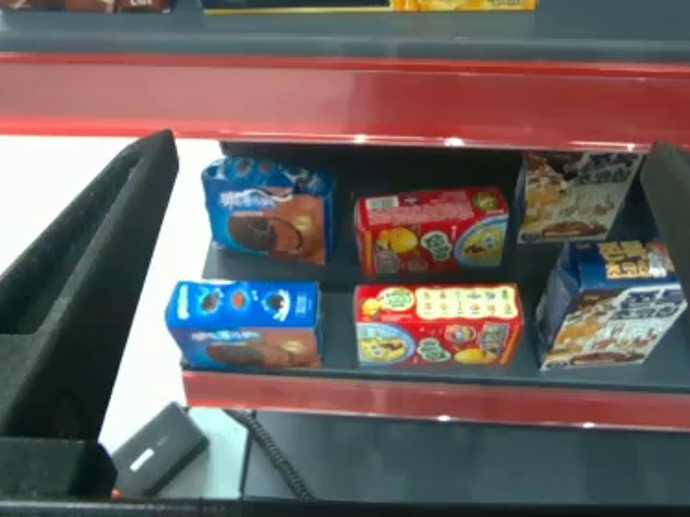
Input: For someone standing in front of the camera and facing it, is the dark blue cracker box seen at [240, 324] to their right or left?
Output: right
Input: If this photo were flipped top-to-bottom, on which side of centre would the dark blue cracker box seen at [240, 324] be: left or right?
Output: left
